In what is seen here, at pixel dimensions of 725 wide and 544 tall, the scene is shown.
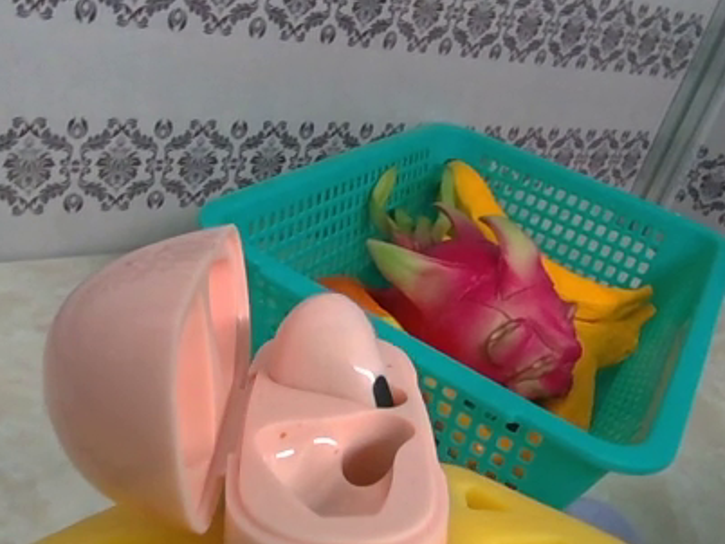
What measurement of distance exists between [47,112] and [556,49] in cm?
46.1

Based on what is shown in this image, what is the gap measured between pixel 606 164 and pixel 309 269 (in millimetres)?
469

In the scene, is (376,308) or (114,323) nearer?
(114,323)

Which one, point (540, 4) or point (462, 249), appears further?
point (540, 4)

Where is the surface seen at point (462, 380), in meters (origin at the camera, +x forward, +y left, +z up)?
(0.314, -0.043, -0.047)

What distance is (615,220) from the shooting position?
595 mm

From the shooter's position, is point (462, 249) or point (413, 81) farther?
point (413, 81)

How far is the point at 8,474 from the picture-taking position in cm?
33.4

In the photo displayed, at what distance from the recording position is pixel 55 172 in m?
0.466

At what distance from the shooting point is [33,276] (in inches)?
18.52

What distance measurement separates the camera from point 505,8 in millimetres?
612

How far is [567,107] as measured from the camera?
0.727 meters

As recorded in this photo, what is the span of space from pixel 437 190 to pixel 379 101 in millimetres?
98

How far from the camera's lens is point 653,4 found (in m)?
0.714

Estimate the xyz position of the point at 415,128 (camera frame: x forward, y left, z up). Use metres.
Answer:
(0.605, -0.045, 0.122)

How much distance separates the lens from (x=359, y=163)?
1.689 ft

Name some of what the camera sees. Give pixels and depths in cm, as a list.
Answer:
- open pink case [332, 525]: 6.0 cm

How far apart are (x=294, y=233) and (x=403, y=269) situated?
8.2cm
